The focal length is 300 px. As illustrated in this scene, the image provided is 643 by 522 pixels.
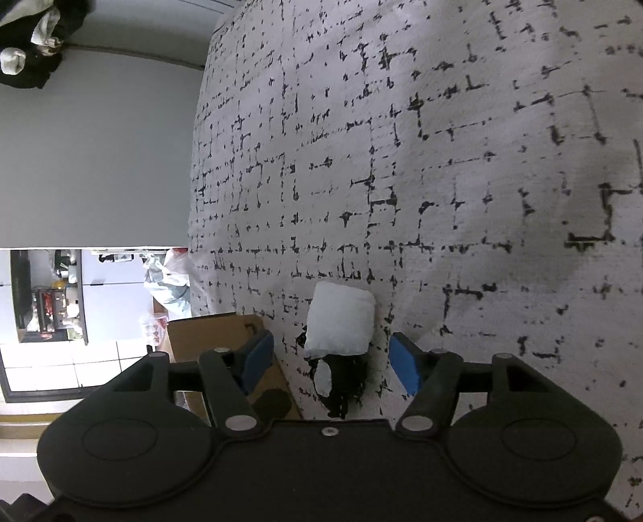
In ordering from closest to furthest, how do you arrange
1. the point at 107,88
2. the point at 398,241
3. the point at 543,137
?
the point at 543,137, the point at 398,241, the point at 107,88

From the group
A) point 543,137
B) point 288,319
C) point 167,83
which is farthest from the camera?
point 167,83

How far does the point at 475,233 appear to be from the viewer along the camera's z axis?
0.418 feet

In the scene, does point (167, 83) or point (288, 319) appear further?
point (167, 83)

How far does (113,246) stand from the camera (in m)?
1.01

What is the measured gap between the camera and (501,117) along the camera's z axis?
0.371 feet

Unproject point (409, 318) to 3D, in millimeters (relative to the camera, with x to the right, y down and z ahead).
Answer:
(43, 29, 157)

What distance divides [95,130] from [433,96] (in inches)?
53.54

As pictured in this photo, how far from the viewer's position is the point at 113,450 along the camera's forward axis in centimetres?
3.8

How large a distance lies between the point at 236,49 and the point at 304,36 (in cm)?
15.1

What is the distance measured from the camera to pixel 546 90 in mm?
92

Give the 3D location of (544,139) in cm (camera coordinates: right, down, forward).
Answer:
(9.3, -5.4, 9.7)

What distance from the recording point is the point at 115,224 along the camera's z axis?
3.310ft

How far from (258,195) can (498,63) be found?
9.12 inches

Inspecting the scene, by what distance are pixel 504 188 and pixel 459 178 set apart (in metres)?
0.03

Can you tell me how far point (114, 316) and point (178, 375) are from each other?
99.97 inches

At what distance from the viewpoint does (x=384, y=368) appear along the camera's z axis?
0.17 m

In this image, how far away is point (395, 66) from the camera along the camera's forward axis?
15.8 cm

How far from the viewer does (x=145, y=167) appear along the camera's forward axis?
1.07 m

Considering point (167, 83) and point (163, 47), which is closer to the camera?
point (163, 47)

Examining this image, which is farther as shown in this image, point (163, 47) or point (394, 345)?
point (163, 47)

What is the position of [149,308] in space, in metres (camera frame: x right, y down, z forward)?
(-1.502, 0.360, 2.152)

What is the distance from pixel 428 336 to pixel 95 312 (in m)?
2.55
